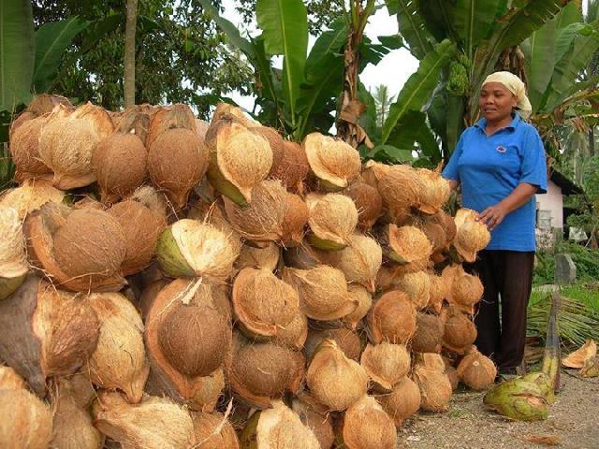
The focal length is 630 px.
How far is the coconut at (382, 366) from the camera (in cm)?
294.7
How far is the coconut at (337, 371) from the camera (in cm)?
254.7
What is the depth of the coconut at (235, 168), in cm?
222.1
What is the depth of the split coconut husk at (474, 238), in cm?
389.6
